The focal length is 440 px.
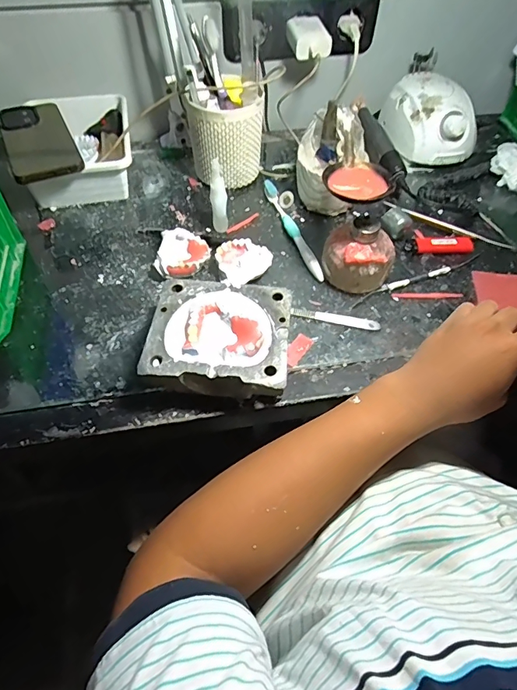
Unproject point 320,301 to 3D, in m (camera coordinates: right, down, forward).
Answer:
(0.068, -0.047, 0.481)

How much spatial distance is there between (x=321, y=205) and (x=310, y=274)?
0.107 meters

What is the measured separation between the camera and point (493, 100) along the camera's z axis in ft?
2.466

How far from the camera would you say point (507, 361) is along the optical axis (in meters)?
0.355

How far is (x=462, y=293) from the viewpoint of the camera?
1.595 ft

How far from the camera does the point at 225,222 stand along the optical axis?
21.25 inches

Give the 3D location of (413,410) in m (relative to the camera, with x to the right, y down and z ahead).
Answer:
(0.126, 0.053, 0.359)

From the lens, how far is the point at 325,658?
0.758ft

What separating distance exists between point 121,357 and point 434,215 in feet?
1.398

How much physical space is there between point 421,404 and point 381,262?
0.536 feet

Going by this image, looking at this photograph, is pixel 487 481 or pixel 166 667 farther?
pixel 487 481

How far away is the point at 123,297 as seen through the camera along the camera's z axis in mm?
477

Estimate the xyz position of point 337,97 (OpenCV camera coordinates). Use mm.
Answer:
(120, -374, 665)

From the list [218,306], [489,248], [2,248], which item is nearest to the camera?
[218,306]

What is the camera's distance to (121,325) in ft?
1.492

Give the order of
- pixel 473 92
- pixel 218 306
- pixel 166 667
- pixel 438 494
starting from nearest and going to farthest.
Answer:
pixel 166 667, pixel 438 494, pixel 218 306, pixel 473 92

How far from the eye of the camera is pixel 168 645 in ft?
0.793

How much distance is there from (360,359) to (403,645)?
10.39 inches

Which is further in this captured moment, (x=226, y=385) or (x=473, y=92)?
(x=473, y=92)

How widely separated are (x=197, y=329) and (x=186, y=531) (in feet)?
0.572

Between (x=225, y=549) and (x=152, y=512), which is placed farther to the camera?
(x=152, y=512)

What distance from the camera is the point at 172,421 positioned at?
1.299 feet

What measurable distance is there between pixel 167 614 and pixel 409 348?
0.318 meters
